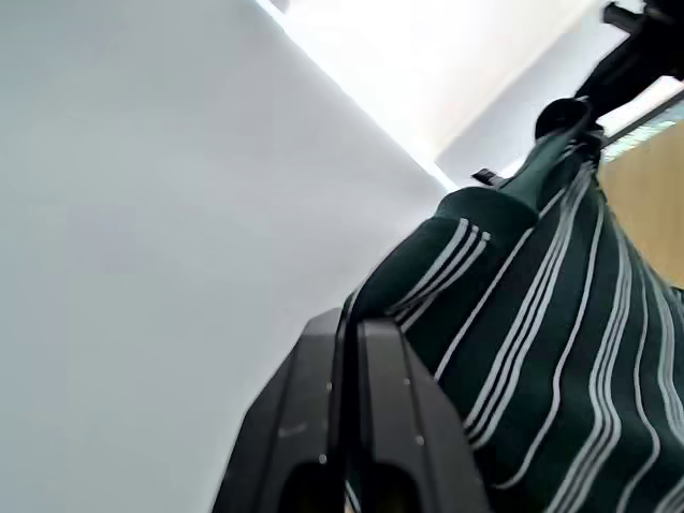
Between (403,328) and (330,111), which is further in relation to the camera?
(330,111)

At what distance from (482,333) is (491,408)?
1.02 inches

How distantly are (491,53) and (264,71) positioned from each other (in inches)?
22.23

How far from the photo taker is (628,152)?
611 millimetres

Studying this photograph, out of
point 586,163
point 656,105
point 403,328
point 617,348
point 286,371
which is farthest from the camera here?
point 656,105

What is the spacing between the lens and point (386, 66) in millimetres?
903

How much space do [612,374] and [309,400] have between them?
0.165 metres

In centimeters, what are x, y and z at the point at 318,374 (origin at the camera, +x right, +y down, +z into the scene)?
(-0.5, 2.5, 6.7)

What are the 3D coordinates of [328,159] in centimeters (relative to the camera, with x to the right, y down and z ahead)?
(-3.8, -26.5, 90.9)

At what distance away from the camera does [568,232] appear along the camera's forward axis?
0.171m

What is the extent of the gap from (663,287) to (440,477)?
0.226 m

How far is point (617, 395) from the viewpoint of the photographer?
0.143 m

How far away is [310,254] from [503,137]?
0.620 metres

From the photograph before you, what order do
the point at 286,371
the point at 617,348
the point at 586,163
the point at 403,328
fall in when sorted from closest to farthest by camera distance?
the point at 286,371 → the point at 403,328 → the point at 617,348 → the point at 586,163

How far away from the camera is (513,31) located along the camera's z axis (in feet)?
2.452

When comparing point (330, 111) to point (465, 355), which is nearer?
point (465, 355)

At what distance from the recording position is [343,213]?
874 mm

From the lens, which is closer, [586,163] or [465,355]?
[465,355]

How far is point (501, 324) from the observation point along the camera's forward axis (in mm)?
123

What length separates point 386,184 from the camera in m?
0.978

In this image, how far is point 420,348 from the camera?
0.330 ft

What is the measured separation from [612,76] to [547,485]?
1.078 ft

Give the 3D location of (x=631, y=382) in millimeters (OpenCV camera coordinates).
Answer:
(143, 62, 153)
